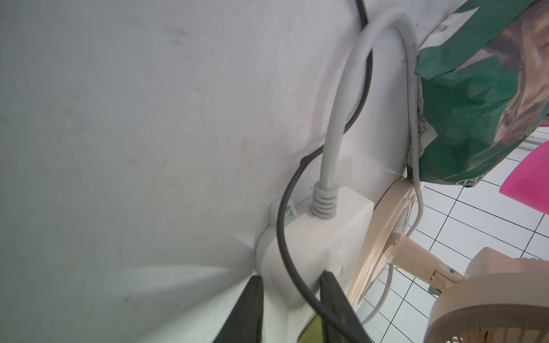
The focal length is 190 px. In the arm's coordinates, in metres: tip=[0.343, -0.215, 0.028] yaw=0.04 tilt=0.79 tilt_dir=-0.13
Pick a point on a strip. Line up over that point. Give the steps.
Strip: pixel (312, 237)
Where the gripper would land: (278, 279)
Offset right in the picture ≈ 0.013 m
Offset up in the picture ≈ 0.025 m
Picture right, in the arm's axes = (cos(yaw), sin(yaw)) = (cos(0.04), sin(0.04)) = (0.999, 0.040)
Picture up, in the arm's axes = (-sin(yaw), cos(yaw)) = (-0.040, 0.999)
Move = offset right × picture right + offset up × picture up = 0.013 × (0.999, 0.040) + 0.025 × (-0.040, 0.999) = (0.012, 0.025) m
Target = tip + move = (0.343, -0.215) + (0.012, 0.025) = (0.355, -0.190) m
Length of the move = √(0.012² + 0.025²) = 0.028 m
Lined up before the move (within 0.02 m)? 0.028 ≥ 0.02, so no
